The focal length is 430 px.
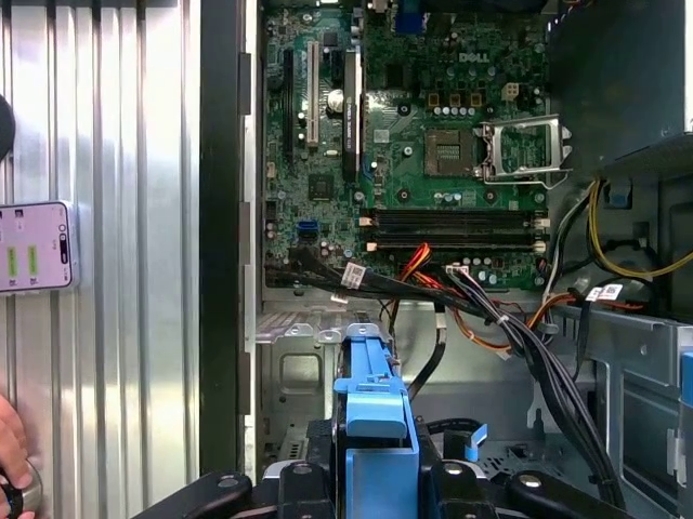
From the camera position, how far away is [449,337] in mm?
387

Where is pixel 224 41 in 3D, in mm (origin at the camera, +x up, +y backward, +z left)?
(109, -208, 58)

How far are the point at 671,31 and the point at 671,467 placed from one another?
242 millimetres

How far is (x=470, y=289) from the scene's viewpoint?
321 mm

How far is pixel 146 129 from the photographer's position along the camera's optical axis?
382mm

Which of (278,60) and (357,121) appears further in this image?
(278,60)

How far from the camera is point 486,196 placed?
37.1cm

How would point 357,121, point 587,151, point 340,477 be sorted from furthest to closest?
point 587,151, point 357,121, point 340,477

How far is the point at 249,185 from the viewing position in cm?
21.7

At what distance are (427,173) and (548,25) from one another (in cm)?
16.8

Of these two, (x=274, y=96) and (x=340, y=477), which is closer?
(x=340, y=477)

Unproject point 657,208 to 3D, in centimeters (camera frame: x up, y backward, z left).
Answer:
(5.1, -38.4, -28.3)

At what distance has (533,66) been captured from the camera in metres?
0.371

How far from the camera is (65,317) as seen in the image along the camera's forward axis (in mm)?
382

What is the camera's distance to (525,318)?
0.354 meters

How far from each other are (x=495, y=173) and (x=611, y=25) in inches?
4.99

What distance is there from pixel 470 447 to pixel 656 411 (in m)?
0.124

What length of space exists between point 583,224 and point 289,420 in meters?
0.313

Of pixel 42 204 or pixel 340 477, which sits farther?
pixel 42 204

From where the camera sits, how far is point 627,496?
10.49 inches

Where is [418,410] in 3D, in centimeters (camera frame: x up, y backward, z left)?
(-13.3, -38.8, -6.7)

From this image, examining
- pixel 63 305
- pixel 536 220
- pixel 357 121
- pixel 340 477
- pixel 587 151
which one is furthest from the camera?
pixel 63 305

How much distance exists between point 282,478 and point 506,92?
36.0 centimetres
